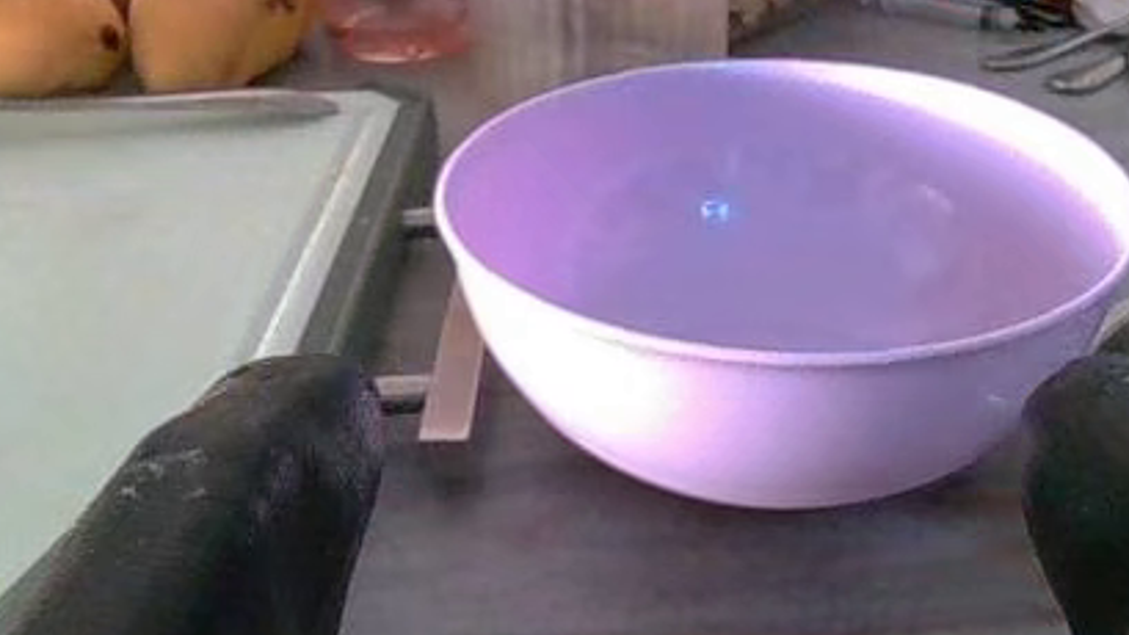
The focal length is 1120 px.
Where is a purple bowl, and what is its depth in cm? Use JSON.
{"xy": [790, 260], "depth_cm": 26.8}
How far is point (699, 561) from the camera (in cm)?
21.8
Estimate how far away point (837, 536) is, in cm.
22.2
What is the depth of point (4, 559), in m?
0.20
